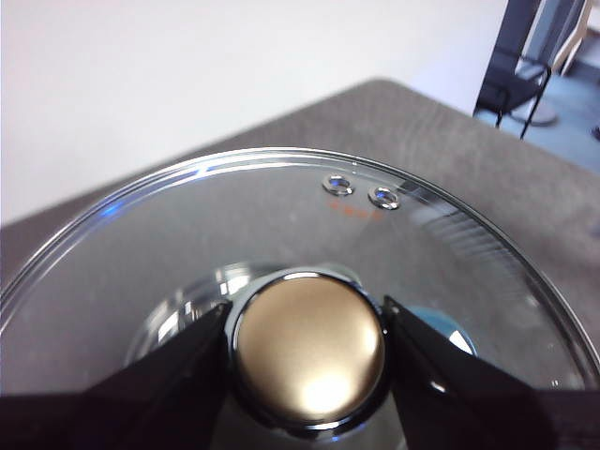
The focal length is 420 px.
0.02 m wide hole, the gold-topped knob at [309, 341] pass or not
No

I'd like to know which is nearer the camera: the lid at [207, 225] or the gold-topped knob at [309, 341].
the gold-topped knob

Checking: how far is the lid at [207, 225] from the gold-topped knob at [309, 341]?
Roughly 0.102 m.

